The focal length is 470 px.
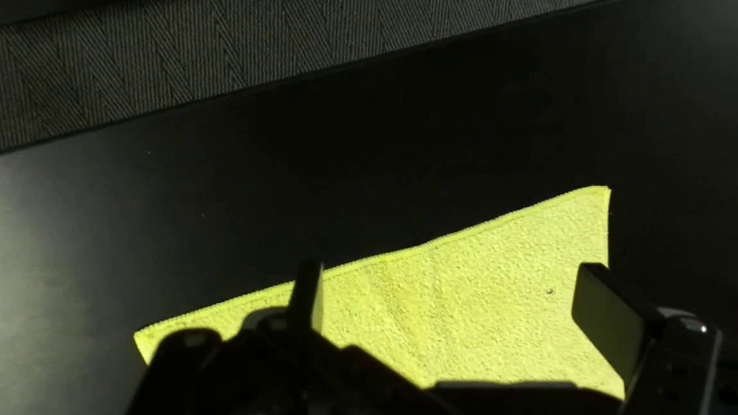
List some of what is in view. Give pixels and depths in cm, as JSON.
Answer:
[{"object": "towel", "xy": [481, 300], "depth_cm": 37.5}]

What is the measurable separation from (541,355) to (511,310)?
0.196 feet

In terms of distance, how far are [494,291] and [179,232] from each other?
0.785ft

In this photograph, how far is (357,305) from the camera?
34.8cm

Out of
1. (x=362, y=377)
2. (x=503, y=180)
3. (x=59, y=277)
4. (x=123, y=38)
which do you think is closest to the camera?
(x=362, y=377)

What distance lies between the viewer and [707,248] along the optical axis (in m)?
0.415

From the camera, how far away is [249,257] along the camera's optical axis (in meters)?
0.316

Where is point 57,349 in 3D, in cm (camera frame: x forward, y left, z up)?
(30.4, 20.3, -9.3)

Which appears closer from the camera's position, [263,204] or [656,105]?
[263,204]

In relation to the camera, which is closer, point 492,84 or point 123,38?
point 492,84

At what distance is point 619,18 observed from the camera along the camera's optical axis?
1.073ft

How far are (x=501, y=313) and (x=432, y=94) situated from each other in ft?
0.619

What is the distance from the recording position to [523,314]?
0.389 metres

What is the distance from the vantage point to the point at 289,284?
1.081 ft

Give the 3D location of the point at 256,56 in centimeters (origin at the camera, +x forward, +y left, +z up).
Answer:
(94.5, 22.6, 30.3)

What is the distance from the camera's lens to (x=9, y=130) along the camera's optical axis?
895 millimetres

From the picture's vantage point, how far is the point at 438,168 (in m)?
0.330

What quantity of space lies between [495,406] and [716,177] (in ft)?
1.329
